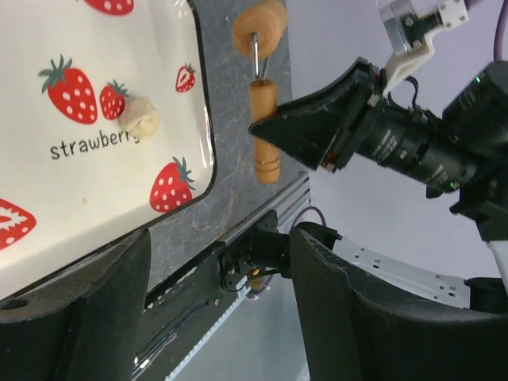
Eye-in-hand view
end effector tip to the strawberry tray seen at (22, 182) distance: 21.9 cm.
jaw tips to the wooden handle seen at (263, 20) forward along the gripper's pointing direction: 21.6 cm.
the dough seen at (139, 118) forward distance from tips along the gripper's axis: 20.0 cm.
sideways move to the dough seen at (139, 118): Left by 8.5 cm.
